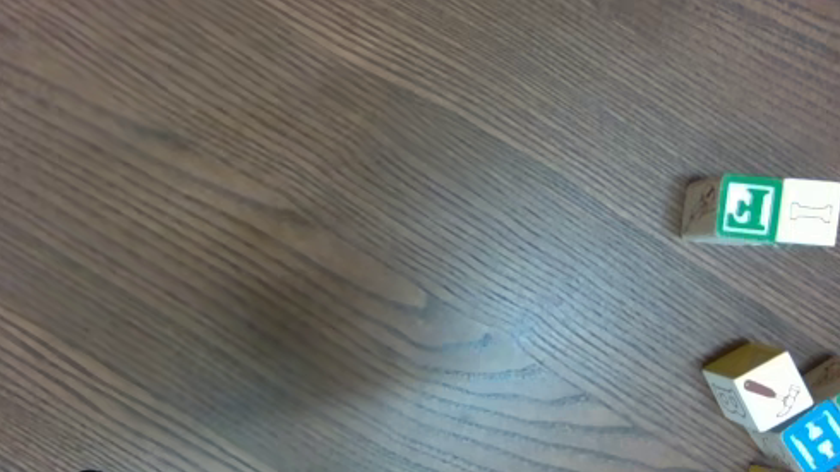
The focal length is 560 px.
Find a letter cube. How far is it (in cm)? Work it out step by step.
Pixel: (755, 378)
Edges: (738, 348), (777, 424)
Size in the image = sqrt((777 - 738)^2 + (424 - 348)^2) = 85 px
Real size ≈ 4.2 cm
Distance from the camera = focal length * real size / size in the image = 560 * 4.2 / 85 = 27.7 cm
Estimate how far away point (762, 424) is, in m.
0.271
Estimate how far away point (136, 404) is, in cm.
29.6
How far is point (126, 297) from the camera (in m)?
0.293
